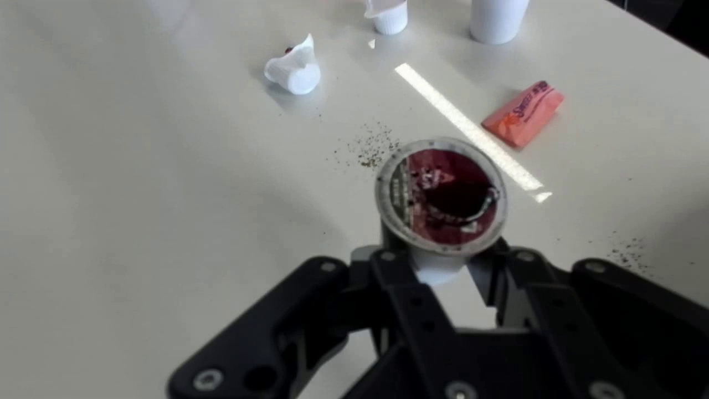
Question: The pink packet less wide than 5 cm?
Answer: Yep

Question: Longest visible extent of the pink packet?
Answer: 4.9 cm

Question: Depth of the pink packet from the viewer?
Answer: 27.0 cm

